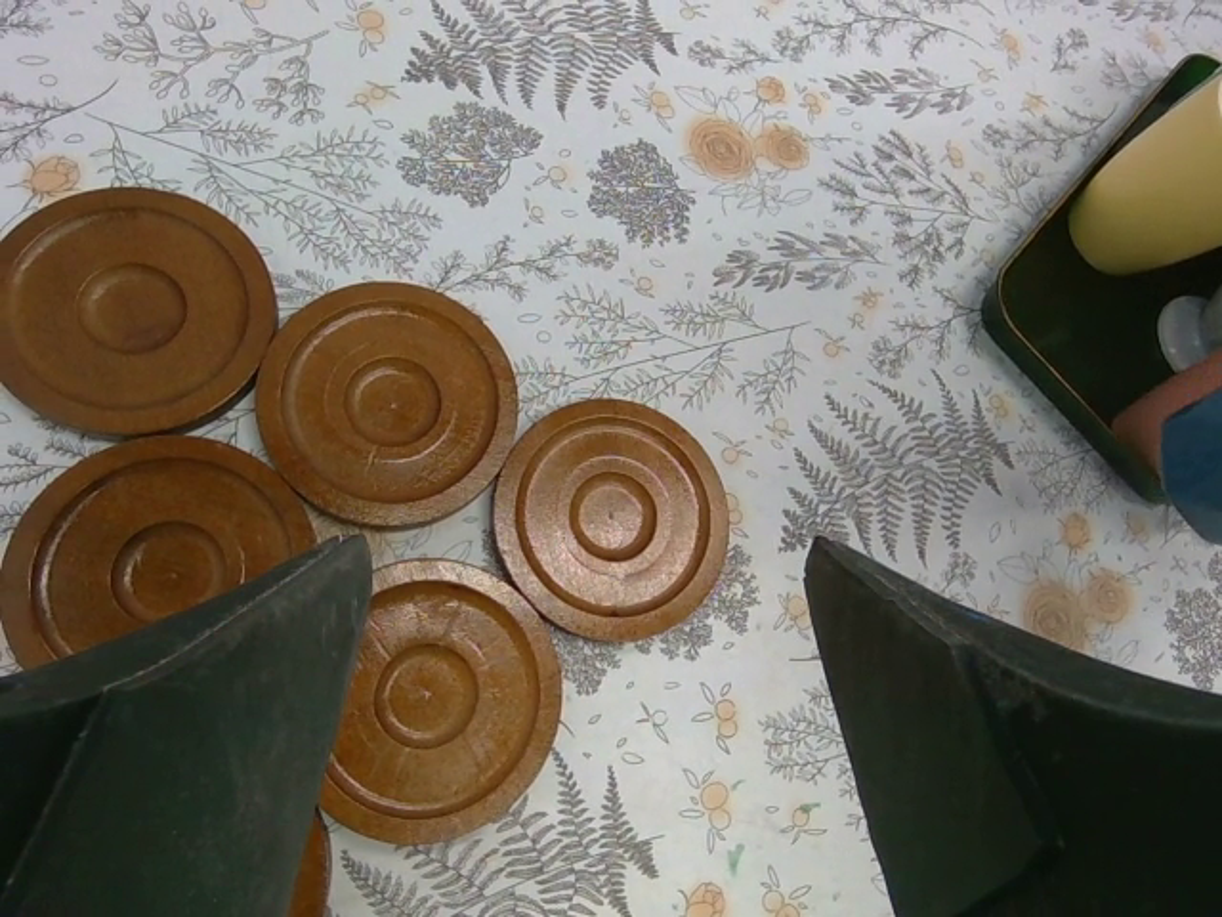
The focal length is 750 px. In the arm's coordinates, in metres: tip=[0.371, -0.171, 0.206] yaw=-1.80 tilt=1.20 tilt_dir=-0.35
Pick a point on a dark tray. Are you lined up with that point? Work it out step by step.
Dark tray: at (1075, 325)
Where the gripper would land, going straight down: (474, 629)
Offset right in the image ≈ 0.348 m
Offset up in the image ≈ 0.187 m
Image right, in the arm's axes = (cos(yaw), sin(yaw)) = (cos(-1.80), sin(-1.80)) = (-0.227, -0.974)
Image up, in the arm's axes = (-sin(yaw), cos(yaw)) = (0.974, -0.227)
Move = offset right × image right + offset up × image up = 0.348 × (-0.227, -0.974) + 0.187 × (0.974, -0.227) = (0.103, -0.381) m
New position = tip + move = (0.371, -0.171) + (0.103, -0.381) = (0.474, -0.552) m
Length of the move = √(0.103² + (-0.381)²) = 0.395 m
Lined up (within 0.02 m)? 0.395 ≥ 0.02, so no
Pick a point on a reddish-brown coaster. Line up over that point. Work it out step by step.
Reddish-brown coaster: at (138, 300)
Where the gripper would land, going straight down: (474, 629)
Offset right in the image ≈ -0.146 m
Offset up in the image ≈ 0.127 m
Image right, in the arm's axes = (cos(yaw), sin(yaw)) = (cos(-1.80), sin(-1.80)) = (-0.227, -0.974)
Image up, in the arm's axes = (-sin(yaw), cos(yaw)) = (0.974, -0.227)
Move = offset right × image right + offset up × image up = -0.146 × (-0.227, -0.974) + 0.127 × (0.974, -0.227) = (0.157, 0.113) m
New position = tip + move = (0.371, -0.171) + (0.157, 0.113) = (0.528, -0.058) m
Length of the move = √(0.157² + 0.113²) = 0.193 m
Lined up before moving (within 0.02 m)? 0.193 ≥ 0.02, so no
